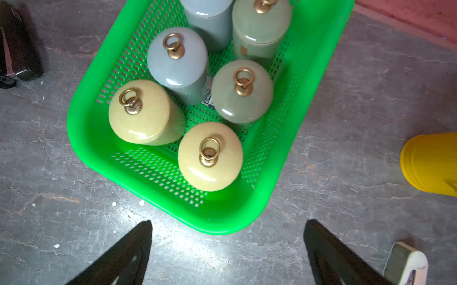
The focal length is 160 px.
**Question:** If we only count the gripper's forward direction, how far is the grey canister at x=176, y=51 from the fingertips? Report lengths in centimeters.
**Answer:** 16.3 cm along the approach axis.

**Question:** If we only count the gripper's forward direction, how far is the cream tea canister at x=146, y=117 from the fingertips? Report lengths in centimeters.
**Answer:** 12.3 cm along the approach axis.

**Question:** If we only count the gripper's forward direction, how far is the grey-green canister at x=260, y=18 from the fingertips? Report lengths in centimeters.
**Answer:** 18.9 cm along the approach axis.

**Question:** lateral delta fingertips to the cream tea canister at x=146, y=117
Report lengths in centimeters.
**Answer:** 9.8 cm to the left to line up with the cream tea canister at x=146, y=117.

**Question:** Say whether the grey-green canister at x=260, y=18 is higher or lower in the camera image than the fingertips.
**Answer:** The grey-green canister at x=260, y=18 is higher in the camera image.

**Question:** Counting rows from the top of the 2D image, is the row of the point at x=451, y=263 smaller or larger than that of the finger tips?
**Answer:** The row number is larger for the point at x=451, y=263.

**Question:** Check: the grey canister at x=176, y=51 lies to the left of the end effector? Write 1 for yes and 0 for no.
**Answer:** 1

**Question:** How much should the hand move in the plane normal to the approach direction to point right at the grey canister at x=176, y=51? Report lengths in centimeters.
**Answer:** To center the grey canister at x=176, y=51 on the tool axis, the gripper moves 6.3 cm to the left and 9.0 cm up.

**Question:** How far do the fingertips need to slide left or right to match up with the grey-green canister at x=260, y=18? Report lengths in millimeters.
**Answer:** Roughly 44 mm to the right for the grey-green canister at x=260, y=18.

